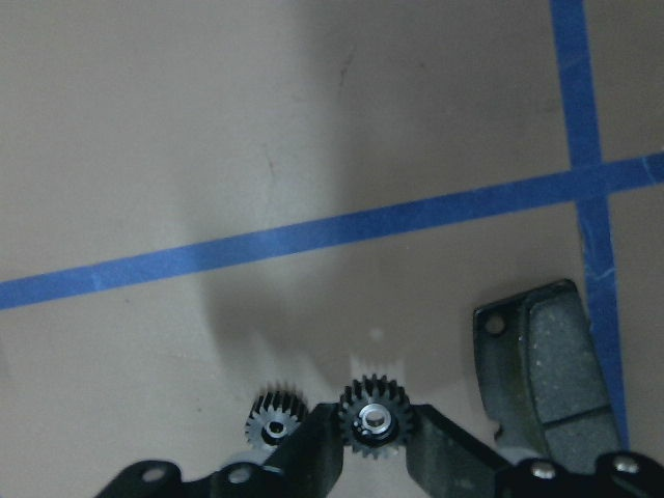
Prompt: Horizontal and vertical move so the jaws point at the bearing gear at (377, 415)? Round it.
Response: In the wrist camera view, aligning the jaws with the bearing gear at (377, 415) takes a move of 0 centimetres to the right and 1 centimetre up.

